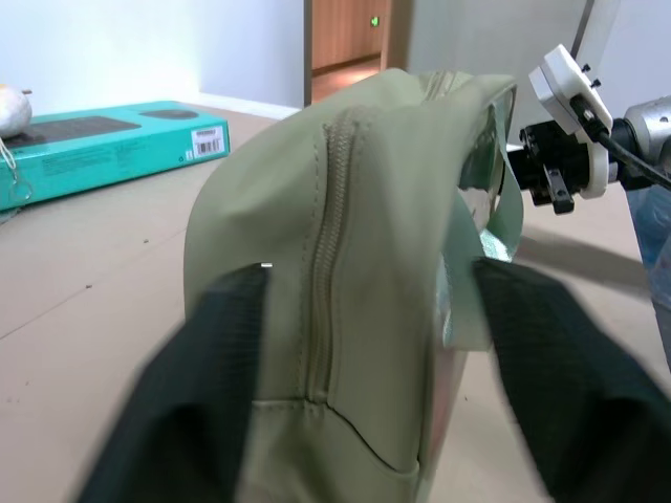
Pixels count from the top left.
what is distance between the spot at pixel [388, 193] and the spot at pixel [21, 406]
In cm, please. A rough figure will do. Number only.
23

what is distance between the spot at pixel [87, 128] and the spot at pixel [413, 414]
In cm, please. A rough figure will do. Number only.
51

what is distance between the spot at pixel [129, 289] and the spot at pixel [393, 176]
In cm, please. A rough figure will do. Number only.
26

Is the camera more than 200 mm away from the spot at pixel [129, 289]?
Yes

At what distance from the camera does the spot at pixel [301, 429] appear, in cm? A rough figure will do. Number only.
13

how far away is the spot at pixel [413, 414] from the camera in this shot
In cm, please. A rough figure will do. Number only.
11

